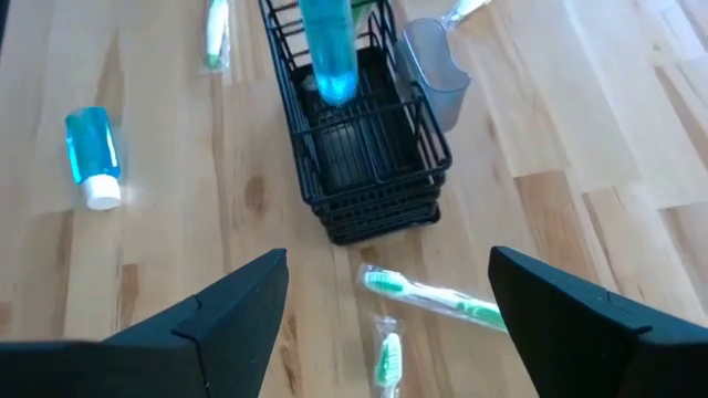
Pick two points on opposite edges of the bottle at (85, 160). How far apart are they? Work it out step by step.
True size ≈ 3.6 cm
Edges: (69, 164), (115, 154)
Apparent size = √((115 − 69)² + (164 − 154)²) = 47 px
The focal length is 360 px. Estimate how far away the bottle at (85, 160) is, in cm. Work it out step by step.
Depth = focal length × true size ÷ apparent size = 360 × 3.6 ÷ 47 = 27.6 cm
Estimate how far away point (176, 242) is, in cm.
27.9
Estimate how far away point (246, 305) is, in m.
0.074
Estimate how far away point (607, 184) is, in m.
0.259
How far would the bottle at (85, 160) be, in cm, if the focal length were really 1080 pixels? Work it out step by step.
Depth = focal length × true size ÷ apparent size = 1080 × 3.6 ÷ 47 = 82.7 cm
